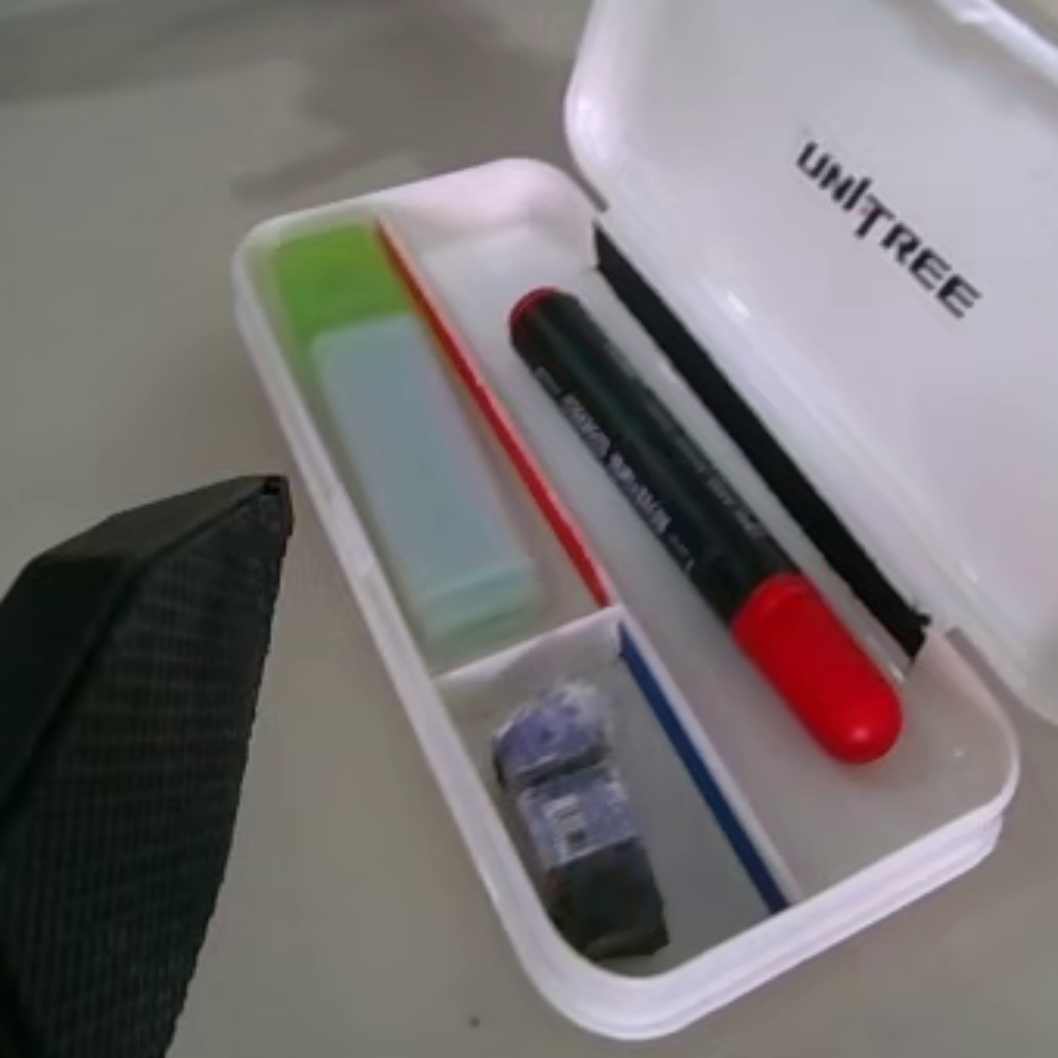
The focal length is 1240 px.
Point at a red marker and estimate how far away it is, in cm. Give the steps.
Position in the image: (742, 571)
Edges: (671, 553), (738, 498)
Apparent size = √((738 − 671)² + (553 − 498)²) = 87 px
Physical size ≈ 1.7 cm
Depth = focal length × physical size / apparent size = 1240 × 1.7 / 87 = 24.2 cm
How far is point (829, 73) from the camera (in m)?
0.244
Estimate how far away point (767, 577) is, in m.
0.229
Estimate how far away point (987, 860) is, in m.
0.208
